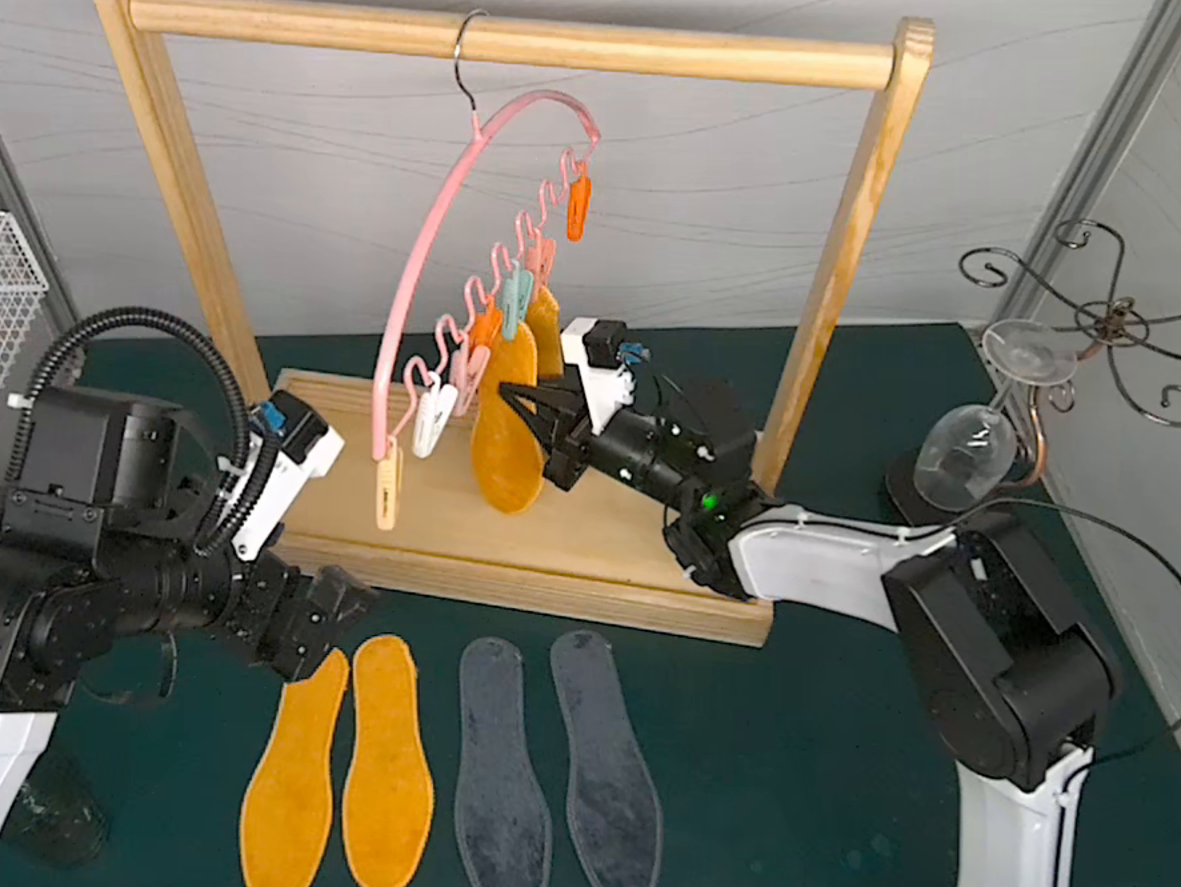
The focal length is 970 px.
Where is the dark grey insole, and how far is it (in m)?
(616, 818), 0.856 m
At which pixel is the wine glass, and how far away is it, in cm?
(968, 454), 87.5 cm
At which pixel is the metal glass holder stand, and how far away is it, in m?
(1012, 292), 1.202 m
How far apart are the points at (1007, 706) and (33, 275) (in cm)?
77.4
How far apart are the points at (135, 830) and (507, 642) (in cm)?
37.1
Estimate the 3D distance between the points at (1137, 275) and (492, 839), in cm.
73.6
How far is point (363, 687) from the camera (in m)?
0.937
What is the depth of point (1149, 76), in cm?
97.5
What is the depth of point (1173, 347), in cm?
79.2
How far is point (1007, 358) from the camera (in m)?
0.760
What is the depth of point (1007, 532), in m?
0.571
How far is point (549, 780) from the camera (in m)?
0.881
